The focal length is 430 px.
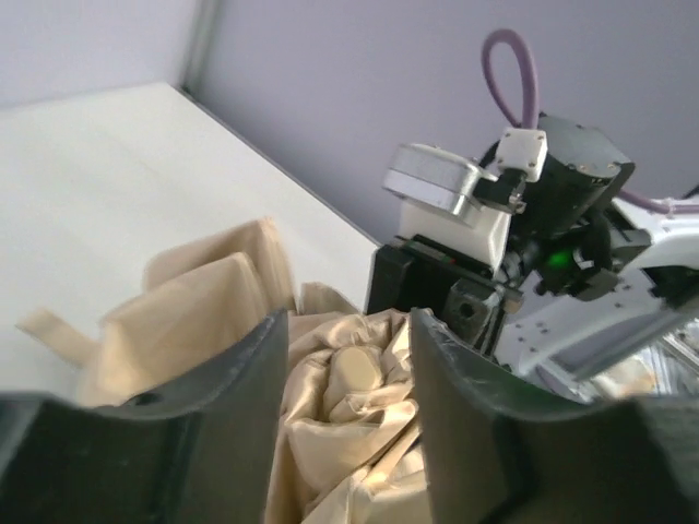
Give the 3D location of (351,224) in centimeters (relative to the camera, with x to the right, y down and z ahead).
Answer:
(-0.4, -7.4, 84.0)

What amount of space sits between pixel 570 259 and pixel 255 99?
75.3 cm

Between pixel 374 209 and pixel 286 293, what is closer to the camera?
pixel 286 293

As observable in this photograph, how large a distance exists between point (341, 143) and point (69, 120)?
462 millimetres

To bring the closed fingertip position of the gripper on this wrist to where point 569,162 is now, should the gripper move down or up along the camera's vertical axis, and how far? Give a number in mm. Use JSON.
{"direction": "up", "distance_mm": 73}

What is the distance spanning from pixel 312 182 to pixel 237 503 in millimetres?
861

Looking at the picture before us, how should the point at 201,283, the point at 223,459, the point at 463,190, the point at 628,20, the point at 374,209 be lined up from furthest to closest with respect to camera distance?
the point at 374,209
the point at 628,20
the point at 201,283
the point at 463,190
the point at 223,459

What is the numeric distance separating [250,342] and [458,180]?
0.123 metres

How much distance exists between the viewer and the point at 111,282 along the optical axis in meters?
0.522

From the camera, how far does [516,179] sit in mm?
197

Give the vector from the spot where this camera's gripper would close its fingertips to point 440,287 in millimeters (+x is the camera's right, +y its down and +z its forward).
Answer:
(47, -4, 72)

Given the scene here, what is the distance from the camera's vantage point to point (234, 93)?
89.1cm

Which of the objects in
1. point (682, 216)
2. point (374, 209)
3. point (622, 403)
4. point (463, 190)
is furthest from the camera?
point (374, 209)

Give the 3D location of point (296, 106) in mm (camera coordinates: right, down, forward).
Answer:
(-114, -311, 848)

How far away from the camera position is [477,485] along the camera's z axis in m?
0.067

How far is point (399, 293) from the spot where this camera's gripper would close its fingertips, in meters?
0.083

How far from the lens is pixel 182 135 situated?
771 mm

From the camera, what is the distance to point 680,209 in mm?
342

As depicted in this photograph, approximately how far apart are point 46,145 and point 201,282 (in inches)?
21.05

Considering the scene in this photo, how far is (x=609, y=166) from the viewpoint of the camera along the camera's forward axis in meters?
0.243

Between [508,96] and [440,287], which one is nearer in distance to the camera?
[440,287]

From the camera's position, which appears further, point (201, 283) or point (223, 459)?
point (201, 283)

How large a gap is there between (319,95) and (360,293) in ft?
1.291

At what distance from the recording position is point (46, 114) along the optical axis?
652 mm

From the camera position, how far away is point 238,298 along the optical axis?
257mm

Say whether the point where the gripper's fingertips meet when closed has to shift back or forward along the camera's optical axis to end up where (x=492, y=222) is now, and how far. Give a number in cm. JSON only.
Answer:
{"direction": "forward", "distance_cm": 5.9}

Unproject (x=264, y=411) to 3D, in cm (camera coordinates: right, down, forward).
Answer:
(-2.1, 3.6, 10.1)
